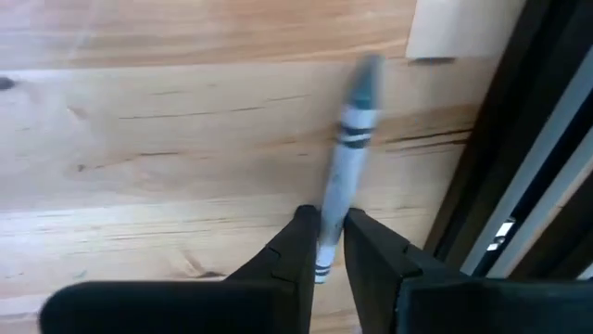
In this image, which is closer: the spot at pixel x=306, y=217 or the spot at pixel x=319, y=305? Use a full sentence.
=> Comparing how far the spot at pixel x=306, y=217 and the spot at pixel x=319, y=305 are from the camera, the nearer is the spot at pixel x=306, y=217.
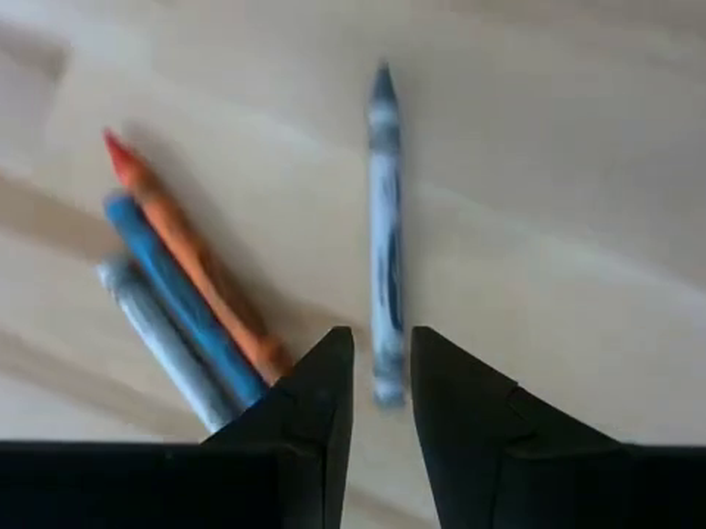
In this image, which is closer: the spot at pixel x=422, y=434 or the spot at pixel x=418, y=494? Use a full sentence.
=> Comparing how far the spot at pixel x=422, y=434 and the spot at pixel x=418, y=494 are from the camera, the nearer is the spot at pixel x=422, y=434.
